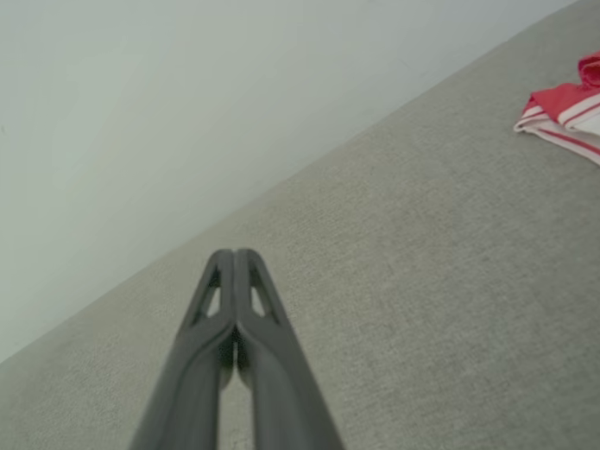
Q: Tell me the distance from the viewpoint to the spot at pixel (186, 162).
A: 66.2 centimetres
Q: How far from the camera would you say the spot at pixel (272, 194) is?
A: 46.9 centimetres
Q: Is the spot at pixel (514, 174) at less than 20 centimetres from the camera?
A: no
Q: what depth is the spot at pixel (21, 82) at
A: 57.1 centimetres
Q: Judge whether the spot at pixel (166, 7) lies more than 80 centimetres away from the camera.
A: no
